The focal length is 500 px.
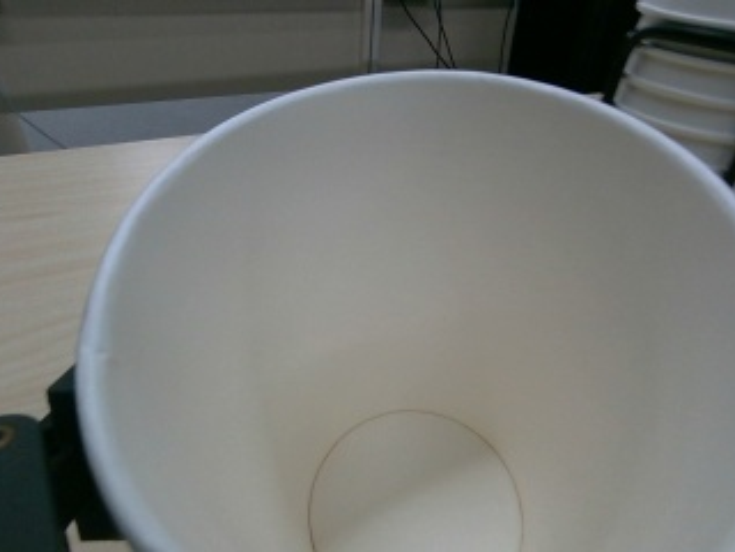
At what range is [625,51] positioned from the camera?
0.240 meters

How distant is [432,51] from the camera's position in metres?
1.730

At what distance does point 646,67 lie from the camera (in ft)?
0.764

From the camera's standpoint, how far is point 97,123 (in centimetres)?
148.0

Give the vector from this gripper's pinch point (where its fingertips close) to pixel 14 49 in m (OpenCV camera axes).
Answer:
(-0.915, -0.590, 1.145)

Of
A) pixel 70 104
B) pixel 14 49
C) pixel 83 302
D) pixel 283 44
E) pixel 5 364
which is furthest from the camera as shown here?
pixel 283 44

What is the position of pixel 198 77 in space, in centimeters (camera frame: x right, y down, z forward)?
(-50.6, -59.5, 148.2)

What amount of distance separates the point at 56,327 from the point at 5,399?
4.3cm

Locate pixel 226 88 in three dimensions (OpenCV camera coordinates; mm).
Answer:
(-437, -580, 1534)

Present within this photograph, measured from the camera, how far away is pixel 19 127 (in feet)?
4.507

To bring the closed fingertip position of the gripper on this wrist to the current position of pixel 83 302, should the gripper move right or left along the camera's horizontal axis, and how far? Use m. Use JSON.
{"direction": "left", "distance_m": 0.151}

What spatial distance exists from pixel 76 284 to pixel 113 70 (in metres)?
1.381

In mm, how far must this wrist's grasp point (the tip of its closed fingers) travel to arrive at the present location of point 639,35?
202

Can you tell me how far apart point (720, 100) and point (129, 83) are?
1.541 meters

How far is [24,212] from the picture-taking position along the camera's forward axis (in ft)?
1.033

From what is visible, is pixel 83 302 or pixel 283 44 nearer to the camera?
pixel 83 302

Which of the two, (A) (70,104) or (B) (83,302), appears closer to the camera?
(B) (83,302)

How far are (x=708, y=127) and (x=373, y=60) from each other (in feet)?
5.241

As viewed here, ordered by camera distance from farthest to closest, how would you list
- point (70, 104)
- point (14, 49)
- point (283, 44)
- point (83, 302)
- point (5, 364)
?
point (283, 44) → point (70, 104) → point (14, 49) → point (83, 302) → point (5, 364)

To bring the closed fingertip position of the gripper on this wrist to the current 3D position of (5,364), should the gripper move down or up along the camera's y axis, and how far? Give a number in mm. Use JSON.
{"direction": "down", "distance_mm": 31}

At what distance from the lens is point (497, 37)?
5.725 ft

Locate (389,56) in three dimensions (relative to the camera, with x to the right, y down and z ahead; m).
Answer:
(0.073, -0.743, 1.687)

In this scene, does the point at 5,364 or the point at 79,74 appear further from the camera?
the point at 79,74

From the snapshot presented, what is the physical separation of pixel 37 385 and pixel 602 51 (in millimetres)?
1474

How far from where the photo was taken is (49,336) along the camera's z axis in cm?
22.7

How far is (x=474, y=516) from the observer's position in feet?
0.420

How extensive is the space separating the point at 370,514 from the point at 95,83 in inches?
62.23
